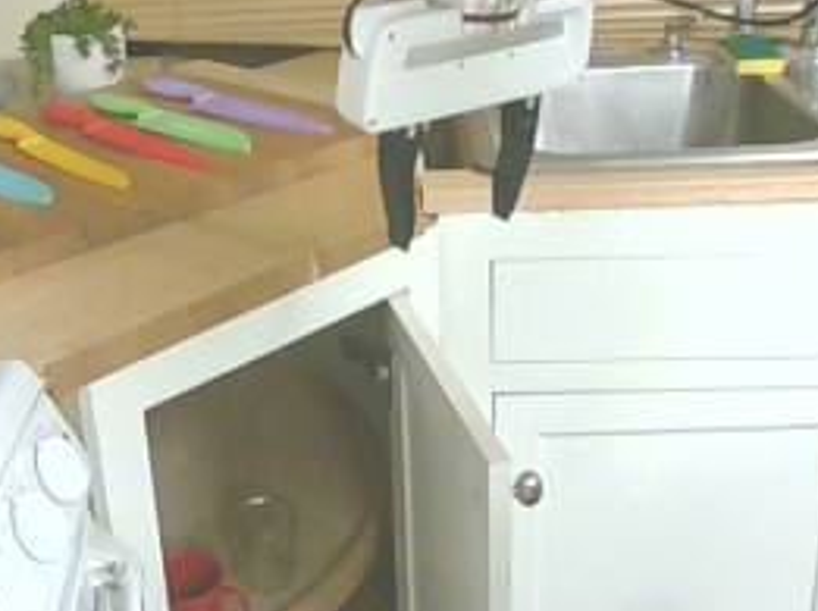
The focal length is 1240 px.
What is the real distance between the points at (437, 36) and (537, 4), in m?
0.076
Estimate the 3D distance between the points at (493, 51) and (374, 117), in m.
0.100
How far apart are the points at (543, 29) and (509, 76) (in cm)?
4.1
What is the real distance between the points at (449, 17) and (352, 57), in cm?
6.9
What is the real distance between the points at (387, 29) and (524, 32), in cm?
12.0
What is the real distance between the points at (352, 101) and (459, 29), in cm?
8.6
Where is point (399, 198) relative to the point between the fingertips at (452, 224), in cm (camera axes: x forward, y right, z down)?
-4.2, -4.3, -1.7
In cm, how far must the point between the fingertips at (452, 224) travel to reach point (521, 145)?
7.5
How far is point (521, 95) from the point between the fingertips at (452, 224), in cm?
10.5
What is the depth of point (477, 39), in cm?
82.3
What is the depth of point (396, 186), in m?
0.856
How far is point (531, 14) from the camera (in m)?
0.831
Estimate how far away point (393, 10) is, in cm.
78.0
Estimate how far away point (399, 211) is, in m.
0.866
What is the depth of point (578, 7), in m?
0.851
